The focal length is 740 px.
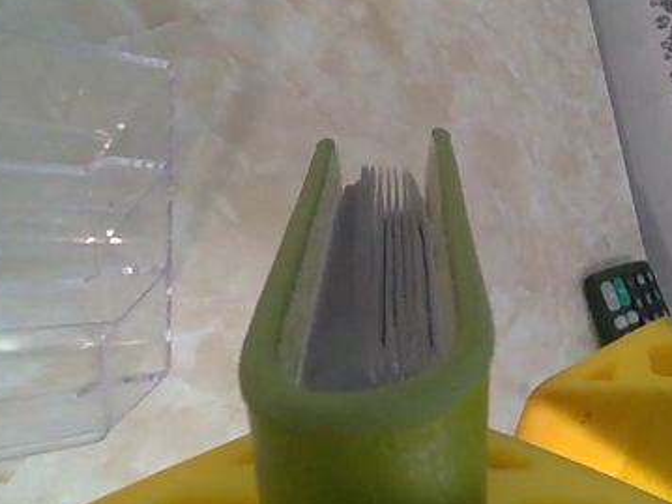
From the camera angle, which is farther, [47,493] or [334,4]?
[334,4]

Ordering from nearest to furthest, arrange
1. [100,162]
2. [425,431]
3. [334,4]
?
1. [425,431]
2. [100,162]
3. [334,4]

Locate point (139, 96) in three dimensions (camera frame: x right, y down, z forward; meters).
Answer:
(-0.081, -0.065, 0.307)

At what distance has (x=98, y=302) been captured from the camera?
0.907 ft

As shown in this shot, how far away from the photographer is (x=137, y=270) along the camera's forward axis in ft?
0.955

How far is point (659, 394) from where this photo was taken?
127 millimetres

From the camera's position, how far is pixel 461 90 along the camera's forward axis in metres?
0.490

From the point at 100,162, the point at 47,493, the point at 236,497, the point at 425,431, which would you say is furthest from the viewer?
the point at 100,162

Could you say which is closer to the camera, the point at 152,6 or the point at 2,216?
the point at 2,216

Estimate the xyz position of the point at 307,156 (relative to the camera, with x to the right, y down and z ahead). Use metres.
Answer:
(-0.014, -0.048, 0.371)

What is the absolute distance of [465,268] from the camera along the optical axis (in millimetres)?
62

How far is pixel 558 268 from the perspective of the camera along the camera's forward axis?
1.752ft

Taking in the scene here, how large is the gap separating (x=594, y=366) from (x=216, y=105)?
0.788ft

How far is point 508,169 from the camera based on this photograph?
51.3cm

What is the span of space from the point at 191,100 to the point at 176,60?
19 mm

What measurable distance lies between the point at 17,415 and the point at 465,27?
39.2cm

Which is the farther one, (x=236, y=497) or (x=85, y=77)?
(x=85, y=77)

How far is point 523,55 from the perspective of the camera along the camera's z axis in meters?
0.569

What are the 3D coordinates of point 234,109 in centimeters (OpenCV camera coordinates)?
(-4.7, -6.6, 34.2)

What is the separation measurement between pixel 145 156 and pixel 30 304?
0.077 metres

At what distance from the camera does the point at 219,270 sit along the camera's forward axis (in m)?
0.319

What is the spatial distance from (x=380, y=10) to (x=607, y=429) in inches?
14.14

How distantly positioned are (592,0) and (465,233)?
0.802m
